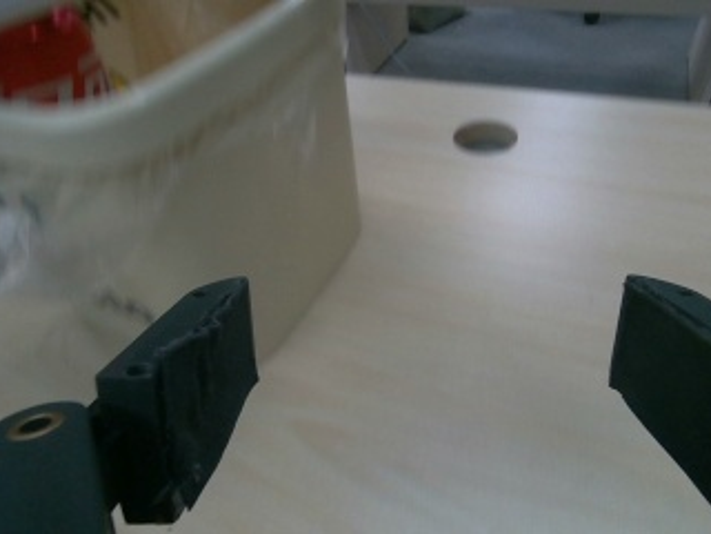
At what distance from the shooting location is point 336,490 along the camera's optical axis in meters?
0.196

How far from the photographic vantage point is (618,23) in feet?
6.765

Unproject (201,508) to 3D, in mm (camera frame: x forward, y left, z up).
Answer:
(199, 62, -98)

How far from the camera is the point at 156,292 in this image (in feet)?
0.667

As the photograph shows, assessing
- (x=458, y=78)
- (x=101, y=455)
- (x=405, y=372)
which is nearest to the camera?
(x=101, y=455)

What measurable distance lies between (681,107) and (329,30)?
11.88 inches

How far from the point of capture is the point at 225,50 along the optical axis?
0.168 metres

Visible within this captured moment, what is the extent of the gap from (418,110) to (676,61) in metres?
1.926

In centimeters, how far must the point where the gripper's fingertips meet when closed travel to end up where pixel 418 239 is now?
18.2

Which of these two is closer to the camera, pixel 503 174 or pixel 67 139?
pixel 67 139

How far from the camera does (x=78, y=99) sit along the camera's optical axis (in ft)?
0.739

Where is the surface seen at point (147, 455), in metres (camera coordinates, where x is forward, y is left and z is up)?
(0.068, 0.028, -0.026)

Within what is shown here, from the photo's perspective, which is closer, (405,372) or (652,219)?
(405,372)

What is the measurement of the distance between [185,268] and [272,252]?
0.044 metres

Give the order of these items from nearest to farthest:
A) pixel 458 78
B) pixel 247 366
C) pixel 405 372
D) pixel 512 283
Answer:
pixel 247 366 < pixel 405 372 < pixel 512 283 < pixel 458 78

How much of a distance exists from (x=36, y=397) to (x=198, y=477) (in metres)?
0.220

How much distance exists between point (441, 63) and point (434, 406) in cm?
204.6

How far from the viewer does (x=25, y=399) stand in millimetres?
248

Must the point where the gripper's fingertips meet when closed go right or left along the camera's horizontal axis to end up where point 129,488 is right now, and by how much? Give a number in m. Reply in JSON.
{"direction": "left", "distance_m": 0.048}

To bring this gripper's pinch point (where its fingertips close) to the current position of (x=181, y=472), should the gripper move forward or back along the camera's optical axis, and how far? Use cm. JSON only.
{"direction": "back", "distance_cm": 4.1}

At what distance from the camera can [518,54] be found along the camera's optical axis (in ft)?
6.468

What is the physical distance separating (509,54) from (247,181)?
6.863 feet

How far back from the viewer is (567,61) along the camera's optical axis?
1.878 meters

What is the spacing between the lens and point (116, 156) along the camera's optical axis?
0.529ft

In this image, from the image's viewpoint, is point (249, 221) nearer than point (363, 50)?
Yes

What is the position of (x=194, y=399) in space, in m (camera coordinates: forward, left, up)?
(0.075, 0.024, -0.020)

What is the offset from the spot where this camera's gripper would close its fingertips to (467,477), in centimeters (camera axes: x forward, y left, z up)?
(8.0, -2.9, -7.8)
